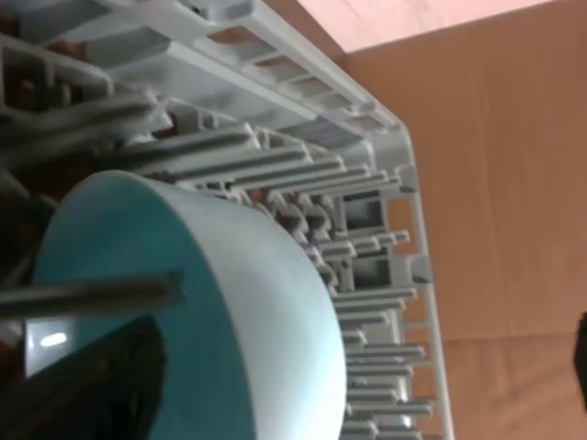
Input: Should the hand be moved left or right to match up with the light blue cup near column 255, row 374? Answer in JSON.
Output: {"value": "left"}
